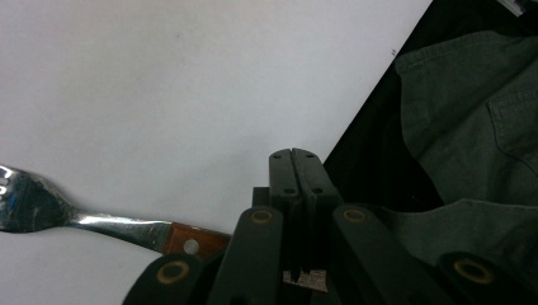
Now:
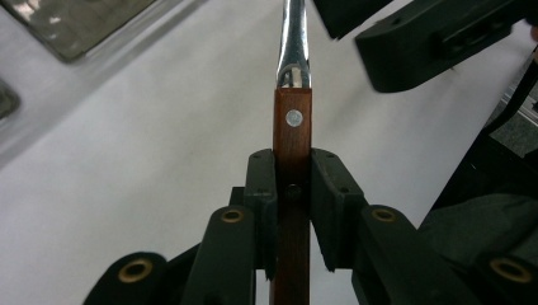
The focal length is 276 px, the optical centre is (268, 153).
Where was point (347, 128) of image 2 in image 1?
out of view
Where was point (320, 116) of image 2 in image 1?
out of view
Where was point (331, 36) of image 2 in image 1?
moved
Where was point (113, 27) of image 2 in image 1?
out of view
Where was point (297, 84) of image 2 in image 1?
moved
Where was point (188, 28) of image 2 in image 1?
out of view
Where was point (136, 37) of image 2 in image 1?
out of view
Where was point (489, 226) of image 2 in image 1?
[481, 64]
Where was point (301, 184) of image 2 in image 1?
moved
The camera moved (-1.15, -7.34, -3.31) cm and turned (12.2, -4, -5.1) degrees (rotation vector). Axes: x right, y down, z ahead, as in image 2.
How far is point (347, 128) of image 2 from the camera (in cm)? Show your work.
Same point in image 1: out of view, so can't triangulate
Depth by eye ≈ 19.6 cm
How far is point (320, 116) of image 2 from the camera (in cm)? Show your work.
Same point in image 1: out of view, so can't triangulate
Depth by eye ≈ 19.6 cm
